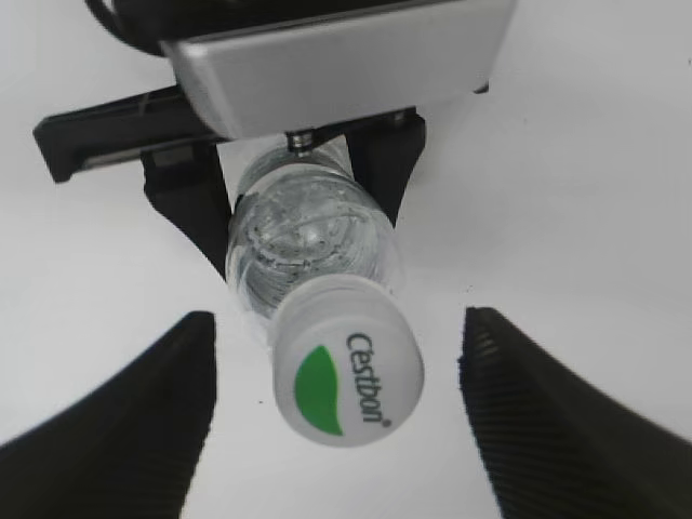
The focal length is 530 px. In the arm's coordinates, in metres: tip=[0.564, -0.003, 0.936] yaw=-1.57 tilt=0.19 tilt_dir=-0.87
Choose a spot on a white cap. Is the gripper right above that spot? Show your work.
White cap: at (342, 341)
Where the gripper would land: (343, 351)
Offset right in the image ≈ -0.003 m
Offset up in the image ≈ 0.011 m
Image right, in the arm's axes = (cos(yaw), sin(yaw)) = (cos(-1.57), sin(-1.57)) = (0.001, -1.000)
Image up, in the arm's axes = (-sin(yaw), cos(yaw)) = (1.000, 0.001)
Move = offset right × image right + offset up × image up = -0.003 × (0.001, -1.000) + 0.011 × (1.000, 0.001) = (0.011, 0.003) m
Goal = tip + move = (0.564, -0.003) + (0.011, 0.003) = (0.575, 0.000) m
Distance to move = √(0.011² + 0.003²) = 0.011 m
Lined up (within 0.02 m)? 0.011 < 0.02, so yes
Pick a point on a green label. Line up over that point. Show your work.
Green label: at (318, 377)
Where the gripper would land: (343, 351)
Offset right in the image ≈ -0.008 m
Offset up in the image ≈ 0.003 m
Image right, in the arm's axes = (cos(yaw), sin(yaw)) = (cos(-1.57), sin(-1.57)) = (0.001, -1.000)
Image up, in the arm's axes = (-sin(yaw), cos(yaw)) = (1.000, 0.001)
Move = offset right × image right + offset up × image up = -0.008 × (0.001, -1.000) + 0.003 × (1.000, 0.001) = (0.003, 0.008) m
Goal = tip + move = (0.564, -0.003) + (0.003, 0.008) = (0.567, 0.005) m
Distance to move = √(0.003² + 0.008²) = 0.009 m
Lined up to begin with (within 0.02 m)? 0.009 < 0.02, so yes
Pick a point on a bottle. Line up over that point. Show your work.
Bottle: at (314, 267)
Where the gripper would land: (343, 351)
Offset right in the image ≈ -0.004 m
Offset up in the image ≈ 0.009 m
Image right, in the arm's axes = (cos(yaw), sin(yaw)) = (cos(-1.57), sin(-1.57)) = (0.001, -1.000)
Image up, in the arm's axes = (-sin(yaw), cos(yaw)) = (1.000, 0.001)
Move = offset right × image right + offset up × image up = -0.004 × (0.001, -1.000) + 0.009 × (1.000, 0.001) = (0.009, 0.004) m
Goal = tip + move = (0.564, -0.003) + (0.009, 0.004) = (0.573, 0.001) m
Distance to move = √(0.009² + 0.004²) = 0.010 m
Lined up to begin with (within 0.02 m)? 0.010 < 0.02, so yes
